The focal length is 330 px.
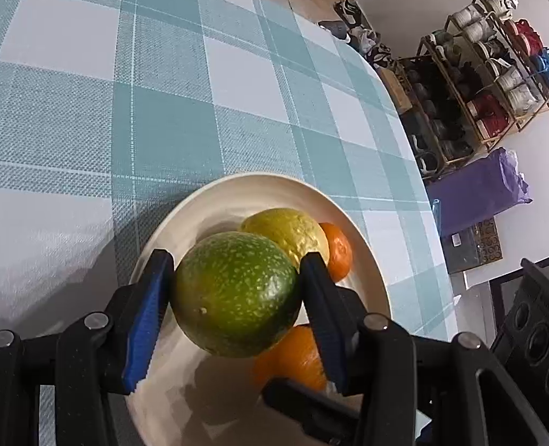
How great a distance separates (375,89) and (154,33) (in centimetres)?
39.8

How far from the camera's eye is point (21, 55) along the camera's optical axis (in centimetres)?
14.0

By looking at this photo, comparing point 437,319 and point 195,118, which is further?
point 437,319

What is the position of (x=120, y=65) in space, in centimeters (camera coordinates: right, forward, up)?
(-10.7, 19.2, 10.9)

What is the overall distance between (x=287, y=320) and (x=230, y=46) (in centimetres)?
26.9

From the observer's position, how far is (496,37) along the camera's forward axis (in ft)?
4.634

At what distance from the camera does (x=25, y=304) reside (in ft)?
0.395

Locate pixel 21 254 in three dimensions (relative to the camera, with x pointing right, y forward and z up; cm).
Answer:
(-12.1, 12.5, -2.0)

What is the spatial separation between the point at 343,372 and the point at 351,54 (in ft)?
1.767

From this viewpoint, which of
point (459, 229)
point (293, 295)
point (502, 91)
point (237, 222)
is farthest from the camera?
point (459, 229)

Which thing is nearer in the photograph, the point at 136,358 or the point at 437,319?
the point at 136,358

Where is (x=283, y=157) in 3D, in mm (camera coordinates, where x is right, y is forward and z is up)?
(8, 280, 56)

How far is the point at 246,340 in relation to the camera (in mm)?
102

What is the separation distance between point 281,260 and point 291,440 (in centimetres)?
15.3

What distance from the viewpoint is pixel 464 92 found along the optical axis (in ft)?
5.192

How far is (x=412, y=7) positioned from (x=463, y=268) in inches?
83.26

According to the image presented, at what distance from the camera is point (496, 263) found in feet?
5.651

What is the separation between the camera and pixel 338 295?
0.094 meters

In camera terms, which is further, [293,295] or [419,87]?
[419,87]

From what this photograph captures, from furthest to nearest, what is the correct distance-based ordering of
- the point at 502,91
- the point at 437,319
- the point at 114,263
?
the point at 502,91 > the point at 437,319 > the point at 114,263

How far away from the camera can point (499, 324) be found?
7.530 ft

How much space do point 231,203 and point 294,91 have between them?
184mm

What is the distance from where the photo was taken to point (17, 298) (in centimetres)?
11.8
